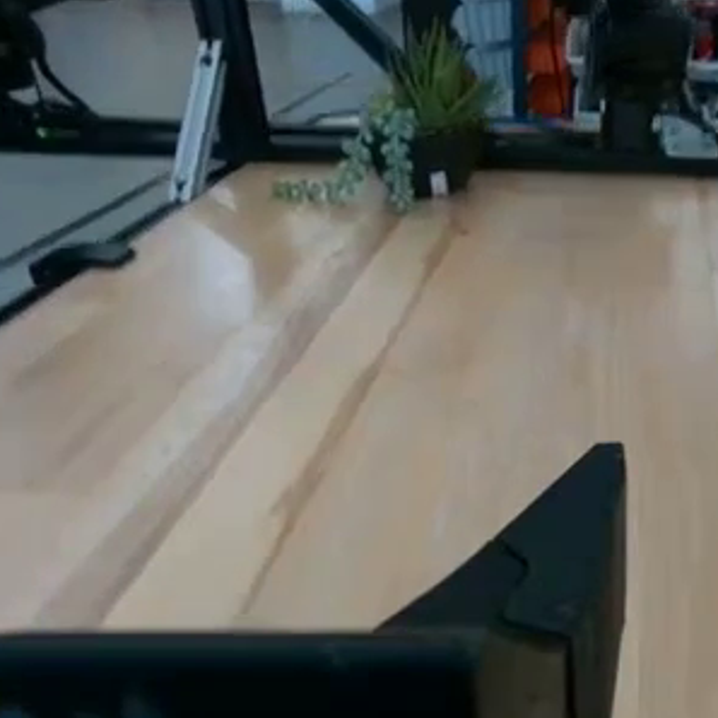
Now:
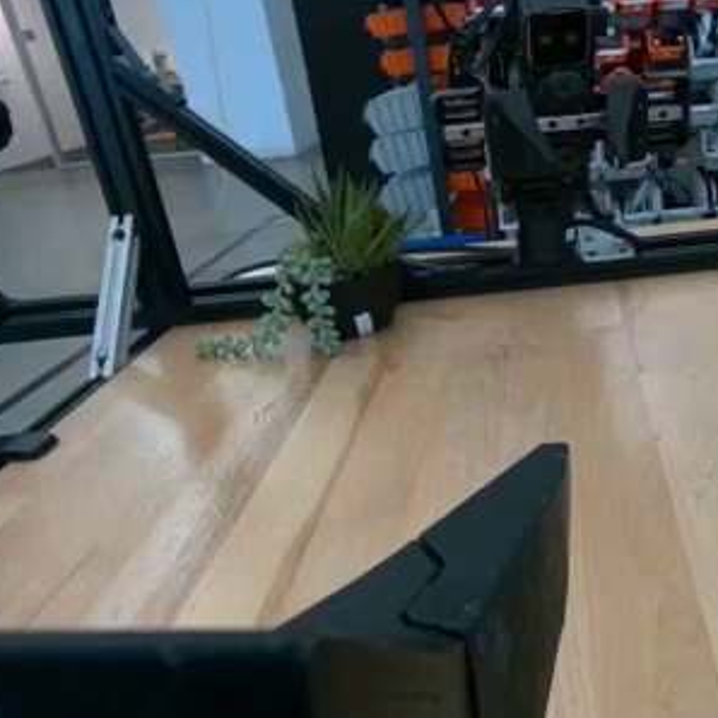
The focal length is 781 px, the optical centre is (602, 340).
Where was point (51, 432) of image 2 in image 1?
[130, 246]
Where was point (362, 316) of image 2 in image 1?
[438, 176]
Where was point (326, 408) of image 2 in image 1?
[394, 262]
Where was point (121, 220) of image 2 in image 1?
[210, 45]
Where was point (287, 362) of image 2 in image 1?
[360, 212]
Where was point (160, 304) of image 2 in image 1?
[239, 138]
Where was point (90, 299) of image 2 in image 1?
[173, 124]
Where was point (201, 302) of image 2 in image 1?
[279, 141]
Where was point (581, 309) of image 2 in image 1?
[659, 202]
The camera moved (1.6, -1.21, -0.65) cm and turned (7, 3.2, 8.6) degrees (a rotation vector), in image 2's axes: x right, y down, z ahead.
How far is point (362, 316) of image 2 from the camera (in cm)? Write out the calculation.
Same point in image 1: (438, 176)
Lens distortion: small
Corrected for the turn = (438, 176) rotated by (-7, -3.2, -8.6) degrees = (379, 301)
Shift in x = 379 - 362 = 17 px
Pixels from centre = 379 - 602 = -223 px
Depth = (focal length * move right - pixels from centre * move ahead) / shift = (781 * 1.6 - (-223) * (-0.65)) / 17 = (1249.6 - 144.95) / 17 = 1104.65 / 17 = 65.0 cm
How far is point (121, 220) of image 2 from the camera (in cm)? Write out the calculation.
Same point in image 1: (210, 45)
Lens distortion: small
Corrected for the turn = (210, 45) rotated by (-7, -3.2, -8.6) degrees = (135, 206)
Shift in x = 135 - 121 = 14 px
Pixels from centre = 135 - 602 = -467 px
Depth = (focal length * move right - pixels from centre * move ahead) / shift = (781 * 1.6 - (-467) * (-0.65)) / 14 = (1249.6 - 303.55) / 14 = 946.05 / 14 = 67.6 cm
